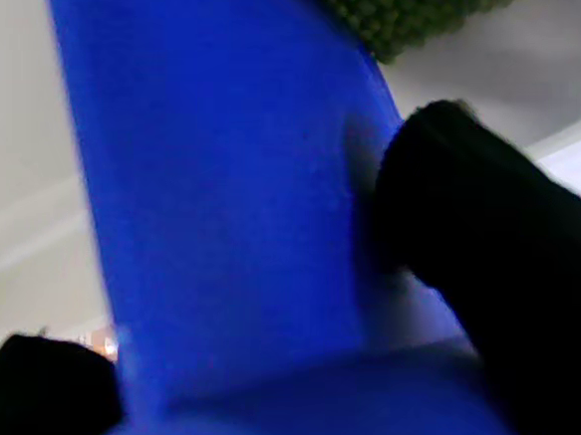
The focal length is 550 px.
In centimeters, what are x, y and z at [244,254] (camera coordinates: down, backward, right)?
(0.4, -6.1, -0.5)

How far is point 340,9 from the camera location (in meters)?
0.108

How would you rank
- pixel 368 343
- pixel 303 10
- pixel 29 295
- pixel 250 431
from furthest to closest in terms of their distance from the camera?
1. pixel 29 295
2. pixel 303 10
3. pixel 368 343
4. pixel 250 431

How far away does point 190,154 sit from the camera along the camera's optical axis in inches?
2.33

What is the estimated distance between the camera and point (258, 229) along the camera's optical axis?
0.064 m

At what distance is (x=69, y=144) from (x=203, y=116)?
4.19 inches

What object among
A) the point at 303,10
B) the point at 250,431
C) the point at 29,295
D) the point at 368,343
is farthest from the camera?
the point at 29,295

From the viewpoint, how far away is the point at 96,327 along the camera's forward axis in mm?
216

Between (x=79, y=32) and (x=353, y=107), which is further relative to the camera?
(x=353, y=107)

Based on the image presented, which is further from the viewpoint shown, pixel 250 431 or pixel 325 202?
pixel 325 202

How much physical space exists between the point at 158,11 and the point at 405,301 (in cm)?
5.5

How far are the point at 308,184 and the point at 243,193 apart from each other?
0.015m

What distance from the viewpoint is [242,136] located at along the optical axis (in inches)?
2.69

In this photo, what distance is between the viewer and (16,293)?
8.92 inches

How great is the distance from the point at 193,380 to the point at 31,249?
194mm

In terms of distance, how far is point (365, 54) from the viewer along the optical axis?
4.38 inches

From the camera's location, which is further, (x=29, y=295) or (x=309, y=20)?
(x=29, y=295)

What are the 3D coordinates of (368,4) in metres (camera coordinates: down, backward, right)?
(-0.042, -0.110, 0.015)

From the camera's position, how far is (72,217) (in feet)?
0.655

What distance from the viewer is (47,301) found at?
0.220 metres

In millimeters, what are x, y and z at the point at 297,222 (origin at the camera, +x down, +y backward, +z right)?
(1, -71, 1)

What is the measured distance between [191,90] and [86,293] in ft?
0.557

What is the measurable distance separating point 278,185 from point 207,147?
0.012 meters
